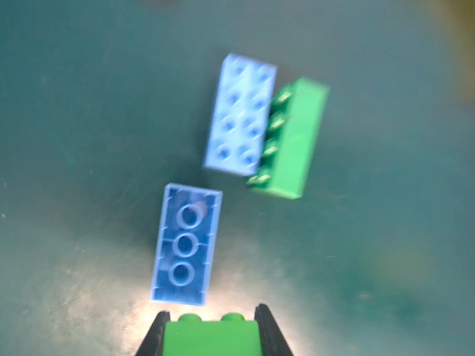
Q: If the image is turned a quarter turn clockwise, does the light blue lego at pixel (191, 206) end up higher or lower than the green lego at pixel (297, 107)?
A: higher
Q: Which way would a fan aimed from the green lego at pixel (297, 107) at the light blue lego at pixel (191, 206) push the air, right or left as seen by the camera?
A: left
